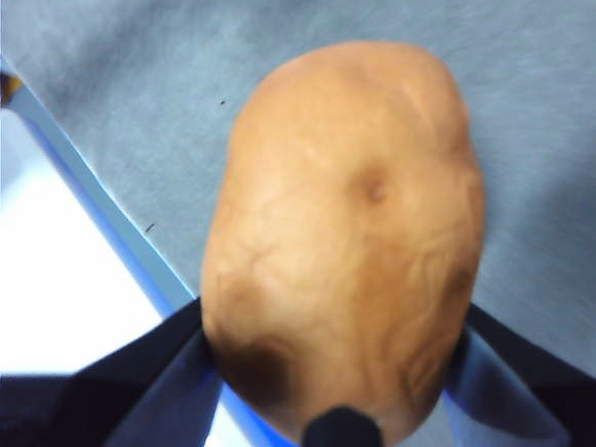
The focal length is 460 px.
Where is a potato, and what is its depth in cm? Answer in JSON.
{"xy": [345, 241], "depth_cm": 7.5}
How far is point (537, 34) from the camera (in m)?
0.309
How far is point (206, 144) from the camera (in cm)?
35.5
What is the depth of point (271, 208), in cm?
7.8
